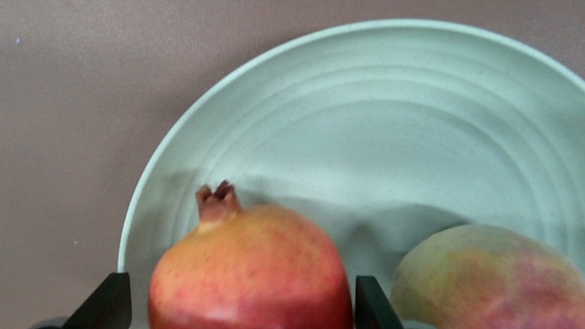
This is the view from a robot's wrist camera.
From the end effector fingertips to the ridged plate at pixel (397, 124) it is 9.5 cm.
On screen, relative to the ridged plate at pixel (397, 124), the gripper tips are lower.
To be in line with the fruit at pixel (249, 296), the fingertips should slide 0.4 cm right.
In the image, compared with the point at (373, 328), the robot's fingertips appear higher.
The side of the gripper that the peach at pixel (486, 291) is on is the right.
